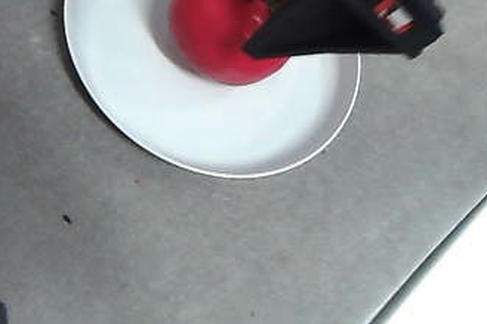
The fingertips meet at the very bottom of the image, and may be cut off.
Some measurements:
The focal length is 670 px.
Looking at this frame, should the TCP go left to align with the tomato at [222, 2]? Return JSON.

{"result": true}

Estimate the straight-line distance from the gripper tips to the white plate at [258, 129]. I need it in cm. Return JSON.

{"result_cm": 29}

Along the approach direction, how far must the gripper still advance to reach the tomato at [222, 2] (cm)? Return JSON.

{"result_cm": 27}

